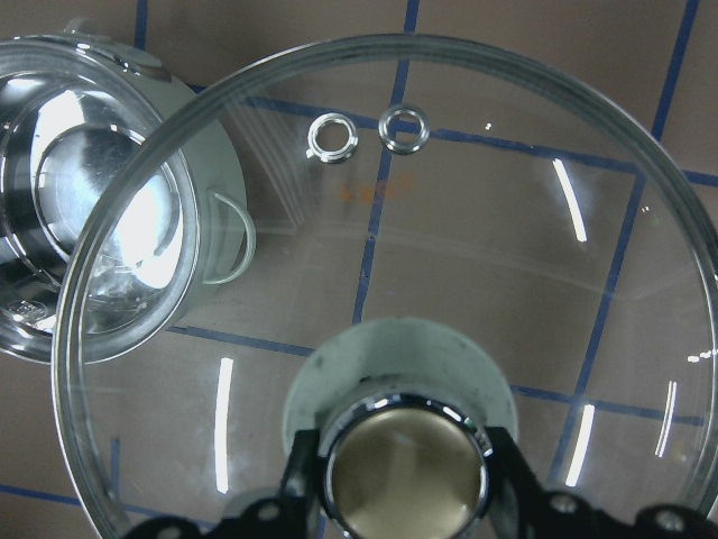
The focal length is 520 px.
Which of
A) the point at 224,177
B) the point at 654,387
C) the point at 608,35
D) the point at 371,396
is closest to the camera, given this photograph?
the point at 371,396

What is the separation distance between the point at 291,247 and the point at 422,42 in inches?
13.64

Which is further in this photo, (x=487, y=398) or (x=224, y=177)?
(x=224, y=177)

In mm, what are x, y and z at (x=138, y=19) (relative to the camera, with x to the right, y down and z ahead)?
(-200, -227, 468)

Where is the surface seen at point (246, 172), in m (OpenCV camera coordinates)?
(-0.103, -0.090, 0.472)

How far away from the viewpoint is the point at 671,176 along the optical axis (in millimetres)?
181

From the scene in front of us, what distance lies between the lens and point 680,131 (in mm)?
463

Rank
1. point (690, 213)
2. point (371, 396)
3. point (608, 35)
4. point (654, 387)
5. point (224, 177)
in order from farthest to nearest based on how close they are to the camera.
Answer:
point (654, 387), point (608, 35), point (224, 177), point (690, 213), point (371, 396)

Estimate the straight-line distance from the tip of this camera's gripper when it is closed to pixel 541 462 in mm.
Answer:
449

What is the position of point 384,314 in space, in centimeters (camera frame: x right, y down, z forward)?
(2.4, 4.3, 51.9)

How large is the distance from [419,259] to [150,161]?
1.137ft

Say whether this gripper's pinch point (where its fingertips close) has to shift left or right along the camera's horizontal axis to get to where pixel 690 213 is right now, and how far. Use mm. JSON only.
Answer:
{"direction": "right", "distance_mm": 104}

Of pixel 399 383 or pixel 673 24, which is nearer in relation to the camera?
pixel 399 383

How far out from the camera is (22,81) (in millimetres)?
388

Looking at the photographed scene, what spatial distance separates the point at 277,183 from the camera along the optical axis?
483 millimetres

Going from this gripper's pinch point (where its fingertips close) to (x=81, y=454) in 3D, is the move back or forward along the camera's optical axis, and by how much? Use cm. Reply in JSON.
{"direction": "forward", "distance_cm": 3.9}

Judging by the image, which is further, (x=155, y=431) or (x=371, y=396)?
(x=155, y=431)

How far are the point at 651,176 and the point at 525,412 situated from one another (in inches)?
15.73

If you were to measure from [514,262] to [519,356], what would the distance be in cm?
9.8

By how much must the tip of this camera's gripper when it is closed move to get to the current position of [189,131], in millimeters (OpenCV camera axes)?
(-73, -107, 25)

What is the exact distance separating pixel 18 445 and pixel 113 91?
0.44m

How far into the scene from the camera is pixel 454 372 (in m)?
0.15

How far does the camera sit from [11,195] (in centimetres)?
46.6

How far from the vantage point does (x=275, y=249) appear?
507 mm

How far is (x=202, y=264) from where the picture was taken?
391mm

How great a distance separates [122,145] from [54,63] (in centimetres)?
10.4

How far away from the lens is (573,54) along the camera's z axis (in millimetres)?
452
